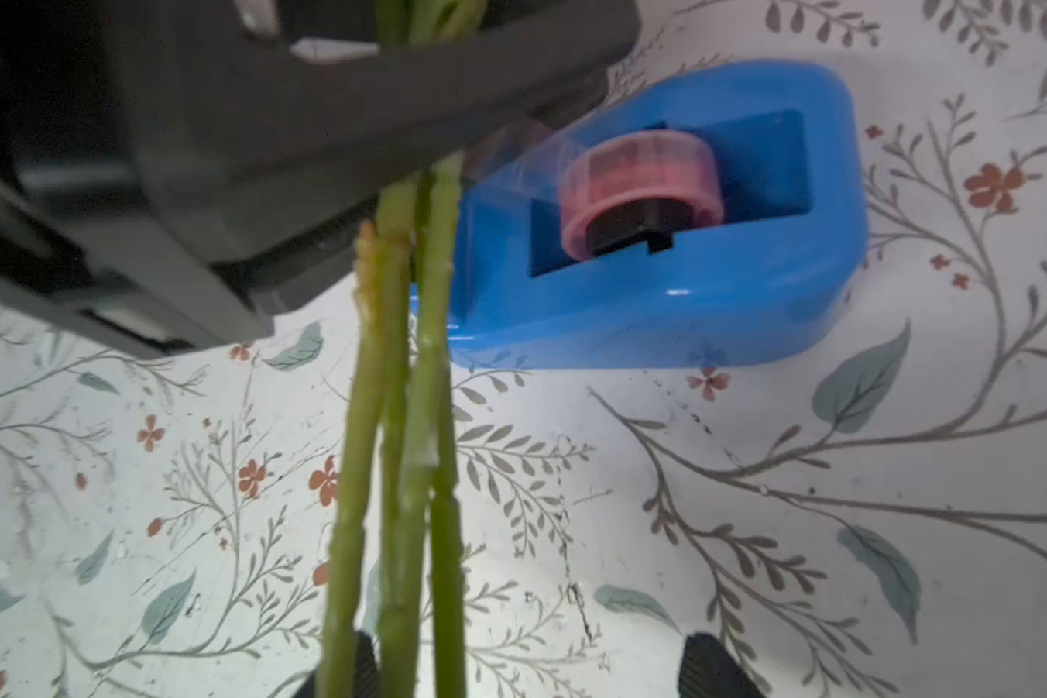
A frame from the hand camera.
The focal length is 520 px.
**Measure the tape at [645, 187] for me, longest side. Use m. Digits only.**
0.03

**how far away is the tape at [645, 187] from the camera in this shot
Use m. Digits only.**
0.11

